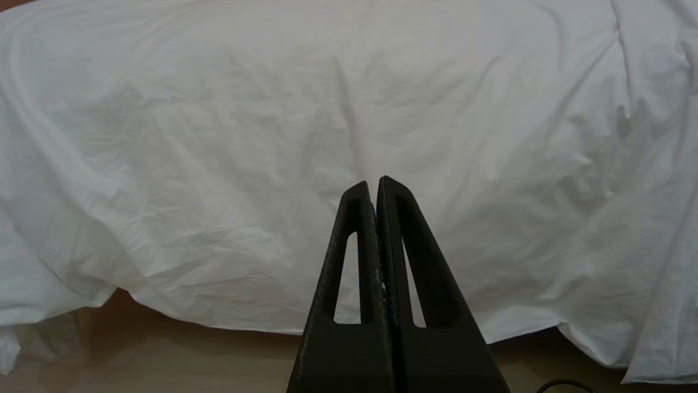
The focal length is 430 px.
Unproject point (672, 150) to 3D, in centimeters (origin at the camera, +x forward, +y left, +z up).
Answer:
(46.3, -34.2, 4.8)

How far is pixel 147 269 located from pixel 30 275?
0.18 meters

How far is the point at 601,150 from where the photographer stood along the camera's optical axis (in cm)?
48.1

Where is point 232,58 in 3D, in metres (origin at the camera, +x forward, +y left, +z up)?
(0.530, 0.144, 0.169)

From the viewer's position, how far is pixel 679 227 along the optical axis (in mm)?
467

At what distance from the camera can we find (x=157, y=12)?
0.63 meters

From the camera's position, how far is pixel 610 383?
72.9 cm

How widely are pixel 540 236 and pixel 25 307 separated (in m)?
0.70

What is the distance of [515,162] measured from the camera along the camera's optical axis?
0.48m

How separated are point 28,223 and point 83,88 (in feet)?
0.65

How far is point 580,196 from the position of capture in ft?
1.66

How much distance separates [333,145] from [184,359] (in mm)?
590

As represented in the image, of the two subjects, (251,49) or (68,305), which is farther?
(68,305)

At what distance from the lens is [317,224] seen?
0.54m

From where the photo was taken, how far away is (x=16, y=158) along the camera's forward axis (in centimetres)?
54.2

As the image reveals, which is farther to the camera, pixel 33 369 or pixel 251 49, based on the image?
pixel 33 369

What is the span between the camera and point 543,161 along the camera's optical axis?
48.0cm

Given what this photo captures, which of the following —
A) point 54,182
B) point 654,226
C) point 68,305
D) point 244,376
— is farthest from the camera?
point 244,376

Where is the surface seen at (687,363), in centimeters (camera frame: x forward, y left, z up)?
(48.9, -38.5, -19.0)

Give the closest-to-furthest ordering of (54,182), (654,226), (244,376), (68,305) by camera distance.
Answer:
(654,226) < (54,182) < (68,305) < (244,376)

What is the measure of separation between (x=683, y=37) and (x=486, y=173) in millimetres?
238

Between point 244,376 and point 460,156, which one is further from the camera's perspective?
point 244,376

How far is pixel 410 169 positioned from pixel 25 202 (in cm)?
50.3
